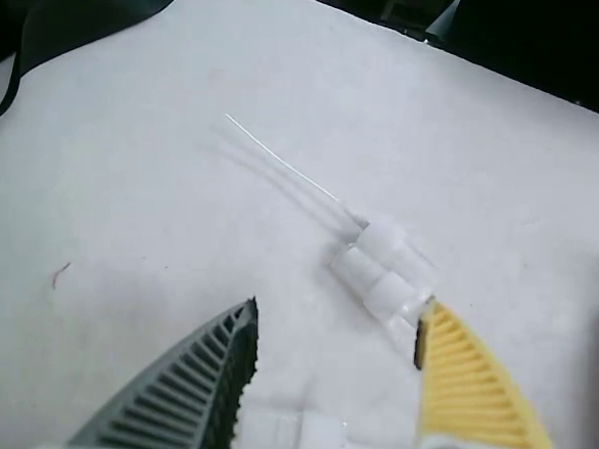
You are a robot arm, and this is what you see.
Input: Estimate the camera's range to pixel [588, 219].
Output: 30.8 centimetres.
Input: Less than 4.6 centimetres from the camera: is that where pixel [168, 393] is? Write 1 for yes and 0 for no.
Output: 0
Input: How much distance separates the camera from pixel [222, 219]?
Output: 25.1 centimetres.
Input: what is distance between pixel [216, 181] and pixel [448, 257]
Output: 14.0 centimetres.
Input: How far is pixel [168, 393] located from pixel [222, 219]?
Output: 16.9 centimetres.
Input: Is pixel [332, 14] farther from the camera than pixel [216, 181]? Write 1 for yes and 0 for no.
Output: 1
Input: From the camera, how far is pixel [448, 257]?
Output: 26.4 centimetres.
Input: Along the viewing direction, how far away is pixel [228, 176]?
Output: 27.2 centimetres.
